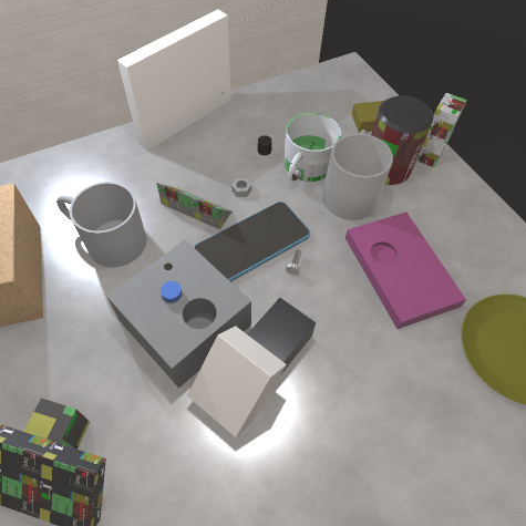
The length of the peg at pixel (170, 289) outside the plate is 0.4 in.
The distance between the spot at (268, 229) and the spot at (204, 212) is 3.6 in.
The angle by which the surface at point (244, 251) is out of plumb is 90 deg.
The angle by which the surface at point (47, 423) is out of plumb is 90 deg.
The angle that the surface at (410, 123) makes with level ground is 2 deg.
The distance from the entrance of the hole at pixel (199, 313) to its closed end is 1.4 in.
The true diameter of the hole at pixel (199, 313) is 1.5 in.
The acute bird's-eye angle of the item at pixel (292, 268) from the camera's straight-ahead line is 15 deg.
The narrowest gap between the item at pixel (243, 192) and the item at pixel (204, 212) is 1.0 in.
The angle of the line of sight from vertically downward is 32 deg.
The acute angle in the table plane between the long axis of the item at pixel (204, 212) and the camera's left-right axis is 27 deg.
